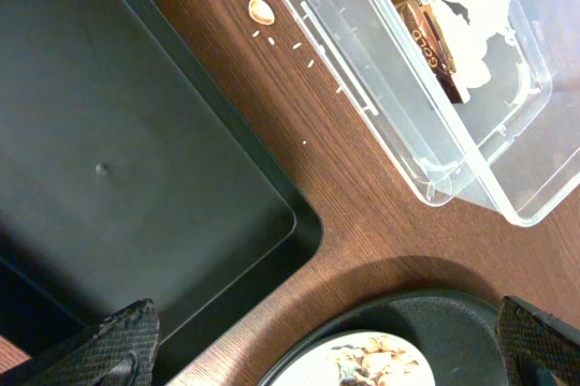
**Question:** Left of the end effector or right of it, where's the shallow black tray seen at [147, 207]?
**Answer:** Left.

**Question:** By how much should the gripper move forward to bring its tips level with the shallow black tray seen at [147, 207]?
**Answer:** 14.8 centimetres.

